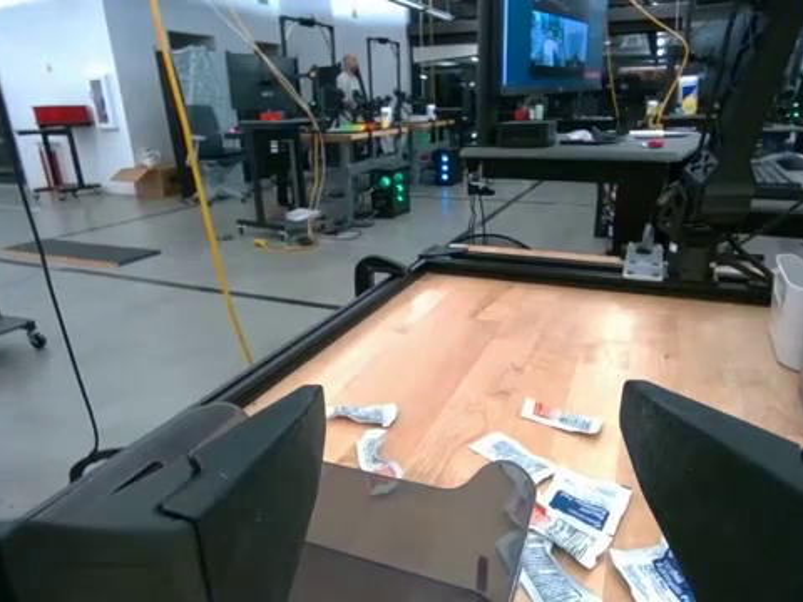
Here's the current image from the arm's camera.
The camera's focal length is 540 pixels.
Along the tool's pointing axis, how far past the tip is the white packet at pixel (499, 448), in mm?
240
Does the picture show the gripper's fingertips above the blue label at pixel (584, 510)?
yes
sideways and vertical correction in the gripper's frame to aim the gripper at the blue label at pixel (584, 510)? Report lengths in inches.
right: 3.6, down: 6.9
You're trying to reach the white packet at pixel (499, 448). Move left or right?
right
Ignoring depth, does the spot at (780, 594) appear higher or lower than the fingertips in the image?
lower
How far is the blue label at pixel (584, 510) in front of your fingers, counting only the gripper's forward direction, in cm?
17.3
